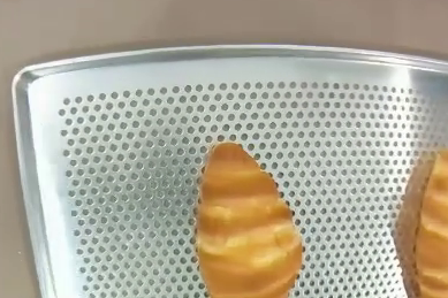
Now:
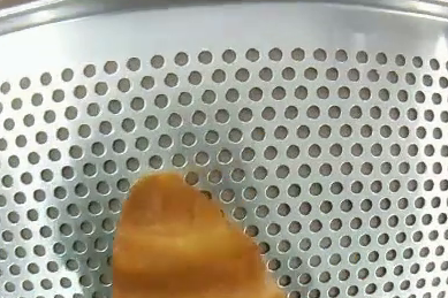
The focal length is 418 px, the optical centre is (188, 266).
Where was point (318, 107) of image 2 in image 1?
[302, 112]
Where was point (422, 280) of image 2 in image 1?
[363, 207]
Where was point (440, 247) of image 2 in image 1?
[373, 189]
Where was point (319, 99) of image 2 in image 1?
[303, 108]
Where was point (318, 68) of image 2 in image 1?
[302, 92]
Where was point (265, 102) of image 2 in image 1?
[274, 110]
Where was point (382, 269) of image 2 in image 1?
[340, 200]
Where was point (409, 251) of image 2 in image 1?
[355, 190]
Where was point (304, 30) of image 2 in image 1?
[297, 72]
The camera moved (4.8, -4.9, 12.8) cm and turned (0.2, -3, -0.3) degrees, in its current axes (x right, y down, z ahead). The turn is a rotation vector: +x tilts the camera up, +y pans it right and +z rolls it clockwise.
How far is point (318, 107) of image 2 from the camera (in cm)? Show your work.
Match in image 1: (302, 112)
Lens distortion: too large to triangulate
Estimated depth ≈ 13.6 cm
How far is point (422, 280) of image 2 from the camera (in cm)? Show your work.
Match in image 1: (363, 207)
Lens distortion: too large to triangulate
Estimated depth ≈ 16.1 cm
